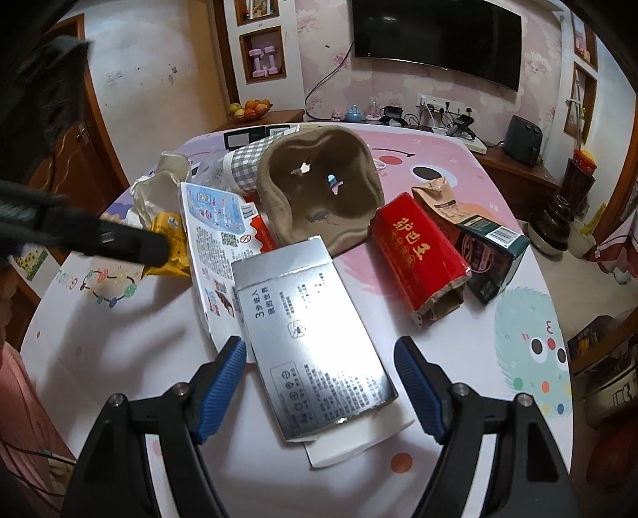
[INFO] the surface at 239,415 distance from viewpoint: 12.1 centimeters
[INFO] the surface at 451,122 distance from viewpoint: 117.2 centimeters
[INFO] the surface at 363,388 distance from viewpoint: 10.8 centimeters
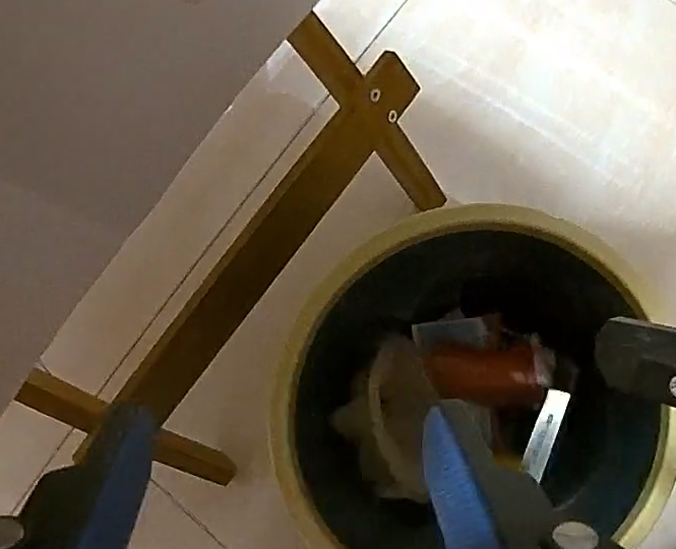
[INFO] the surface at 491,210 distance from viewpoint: 35.0 centimeters
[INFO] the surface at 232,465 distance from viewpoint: 58.8 centimeters
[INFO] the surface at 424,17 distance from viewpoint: 65.3 centimeters
